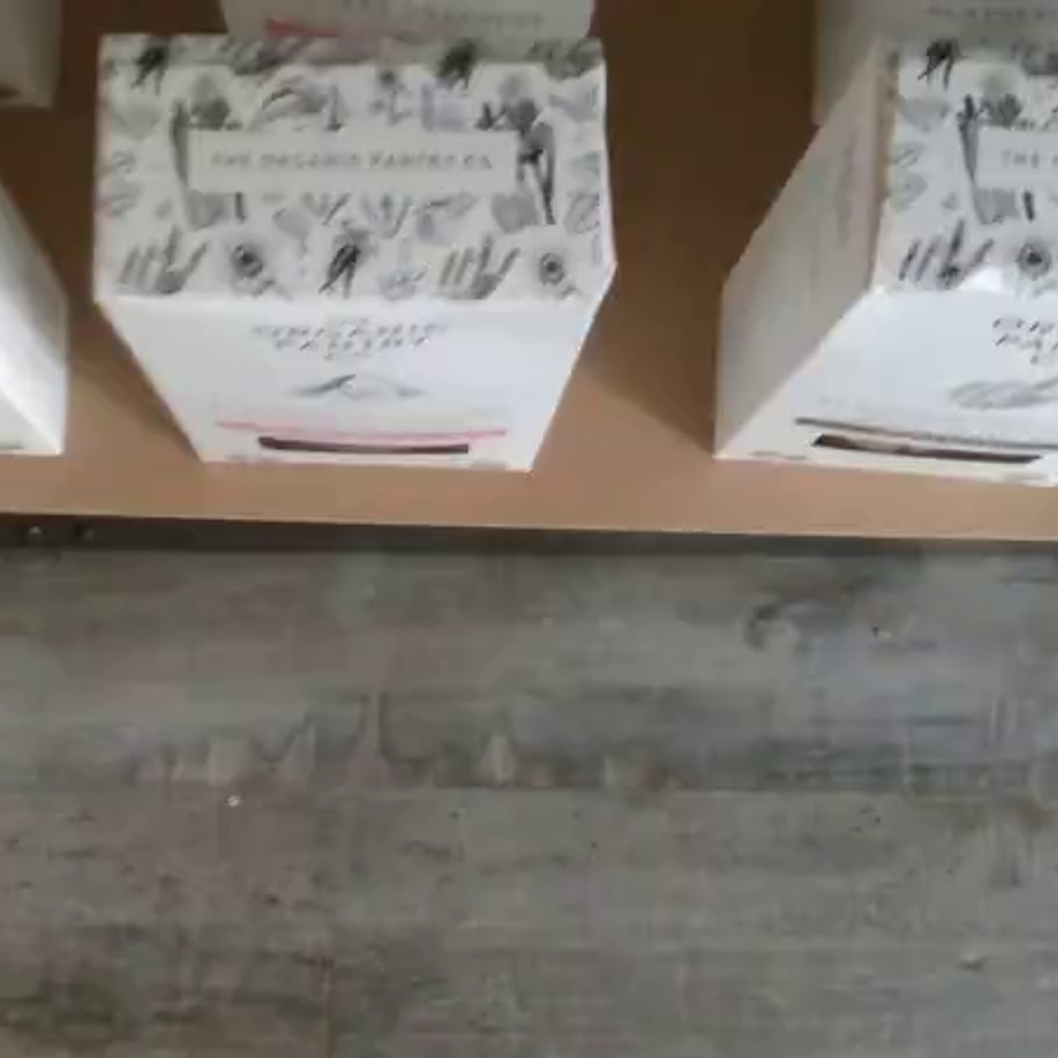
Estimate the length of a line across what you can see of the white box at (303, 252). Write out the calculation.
Real size: about 12.0 cm
Edge pixels: (96, 250), (611, 257)
Size in the image = sqrt((611 - 96)^2 + (257 - 250)^2) = 515 px
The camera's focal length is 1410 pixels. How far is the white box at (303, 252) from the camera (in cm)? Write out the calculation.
Depth = focal length * real size / size in the image = 1410 * 12.0 / 515 = 32.9 cm
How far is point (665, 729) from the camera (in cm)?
56.3
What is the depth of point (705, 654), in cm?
56.8
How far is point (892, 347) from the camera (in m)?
0.367
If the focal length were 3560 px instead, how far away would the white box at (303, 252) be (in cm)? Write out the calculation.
Depth = focal length * real size / size in the image = 3560 * 12.0 / 515 = 83.0 cm
